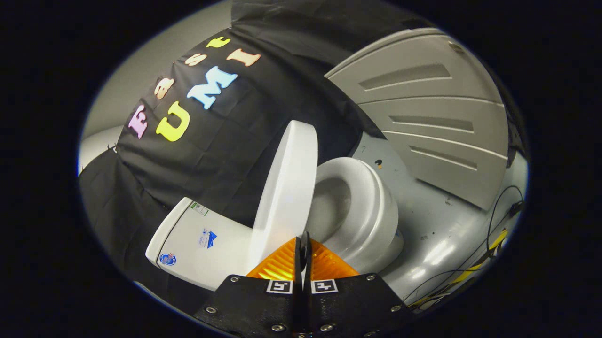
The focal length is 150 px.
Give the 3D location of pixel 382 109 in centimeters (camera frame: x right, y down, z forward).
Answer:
(18.0, -17.9, 30.2)

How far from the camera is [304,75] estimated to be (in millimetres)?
920

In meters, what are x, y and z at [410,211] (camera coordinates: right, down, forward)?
(0.417, 0.165, 0.500)

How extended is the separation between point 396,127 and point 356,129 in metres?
0.860

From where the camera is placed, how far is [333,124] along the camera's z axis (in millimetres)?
1070

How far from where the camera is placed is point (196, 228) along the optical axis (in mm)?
348

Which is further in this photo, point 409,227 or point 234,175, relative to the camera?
point 234,175

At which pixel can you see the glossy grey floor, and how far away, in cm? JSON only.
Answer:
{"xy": [423, 221], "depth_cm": 42.8}

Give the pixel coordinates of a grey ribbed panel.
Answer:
(432, 117)

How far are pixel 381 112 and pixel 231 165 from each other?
956 millimetres

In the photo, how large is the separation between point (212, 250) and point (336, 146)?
104.7 cm

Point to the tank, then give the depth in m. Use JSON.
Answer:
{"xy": [197, 240], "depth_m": 0.315}

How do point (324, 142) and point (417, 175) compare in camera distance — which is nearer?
point (417, 175)

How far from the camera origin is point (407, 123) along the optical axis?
0.893ft

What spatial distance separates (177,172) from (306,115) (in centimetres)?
109.2

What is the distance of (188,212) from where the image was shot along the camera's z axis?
0.372m

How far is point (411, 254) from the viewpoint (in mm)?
378

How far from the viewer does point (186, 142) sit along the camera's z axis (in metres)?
0.860

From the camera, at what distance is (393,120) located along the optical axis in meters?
0.310

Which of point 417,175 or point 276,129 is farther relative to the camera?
point 276,129
